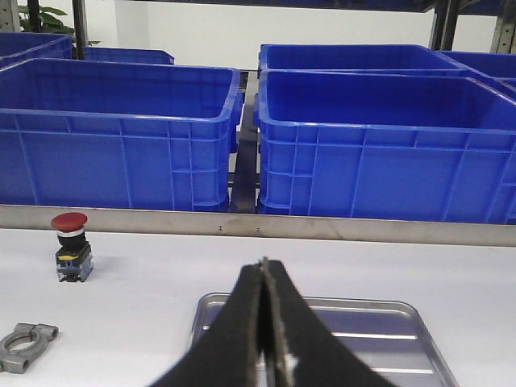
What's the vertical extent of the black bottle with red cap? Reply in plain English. As it sits, the black bottle with red cap is 7.6 centimeters tall.
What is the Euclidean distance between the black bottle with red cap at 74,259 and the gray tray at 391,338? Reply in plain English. A straight line from the black bottle with red cap at 74,259 to the gray tray at 391,338 would be 35.8 centimeters long.
